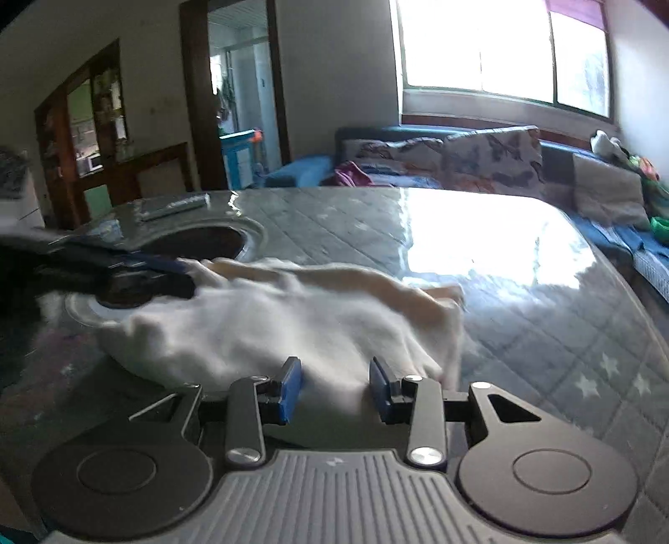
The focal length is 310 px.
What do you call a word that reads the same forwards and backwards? A palindrome
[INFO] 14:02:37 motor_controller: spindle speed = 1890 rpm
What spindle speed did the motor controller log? The logged spindle speed was 1890 rpm.
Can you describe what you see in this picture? A black gripper with blue-tipped fingers faces a crumpled off-white cloth on a shiny quilted-pattern table cover, with a blue sofa and a bright window behind.
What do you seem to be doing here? I seem to be handling or folding a piece of cloth on a table.
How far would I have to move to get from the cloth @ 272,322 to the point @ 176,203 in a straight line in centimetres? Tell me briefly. Roughly 53.7 centimeters in a straight line.
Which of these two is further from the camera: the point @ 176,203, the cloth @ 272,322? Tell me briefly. Farther: the point @ 176,203
